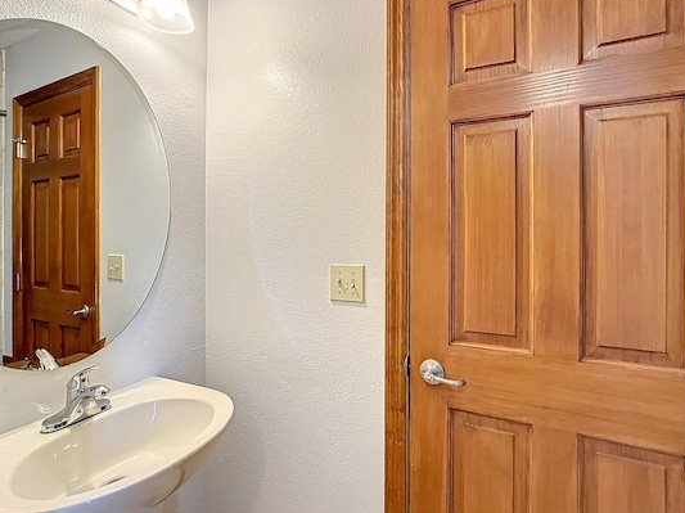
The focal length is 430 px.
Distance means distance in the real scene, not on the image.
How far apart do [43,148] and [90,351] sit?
21.2 inches

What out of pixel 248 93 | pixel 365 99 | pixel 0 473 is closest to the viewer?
pixel 0 473

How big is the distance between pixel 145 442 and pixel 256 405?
343 millimetres

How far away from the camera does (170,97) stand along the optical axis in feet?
4.43

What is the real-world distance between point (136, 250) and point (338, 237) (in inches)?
23.7

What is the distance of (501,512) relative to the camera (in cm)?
103

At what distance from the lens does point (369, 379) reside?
3.99 feet

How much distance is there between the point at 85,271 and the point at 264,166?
0.59 meters

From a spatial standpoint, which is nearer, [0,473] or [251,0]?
[0,473]

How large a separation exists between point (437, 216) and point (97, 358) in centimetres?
99

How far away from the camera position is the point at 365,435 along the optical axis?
1.23 metres

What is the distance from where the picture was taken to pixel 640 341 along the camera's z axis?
0.88 m

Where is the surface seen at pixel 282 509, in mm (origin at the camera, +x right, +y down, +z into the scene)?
(-191, 803, 1395)

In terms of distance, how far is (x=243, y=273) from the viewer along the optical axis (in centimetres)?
143

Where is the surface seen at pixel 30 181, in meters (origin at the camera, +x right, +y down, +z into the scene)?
(-0.77, -0.19, 1.06)

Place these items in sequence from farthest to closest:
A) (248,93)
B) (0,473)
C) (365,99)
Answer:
(248,93)
(365,99)
(0,473)

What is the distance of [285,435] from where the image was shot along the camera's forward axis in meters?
1.38

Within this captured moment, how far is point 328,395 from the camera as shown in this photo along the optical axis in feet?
4.24

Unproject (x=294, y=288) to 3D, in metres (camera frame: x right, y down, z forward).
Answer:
(-0.15, 0.10, 1.33)

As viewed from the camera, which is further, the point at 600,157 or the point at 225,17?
the point at 225,17

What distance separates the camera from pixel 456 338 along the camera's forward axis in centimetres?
107

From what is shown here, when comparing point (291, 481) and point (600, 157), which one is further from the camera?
point (291, 481)

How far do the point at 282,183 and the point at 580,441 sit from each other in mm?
1033
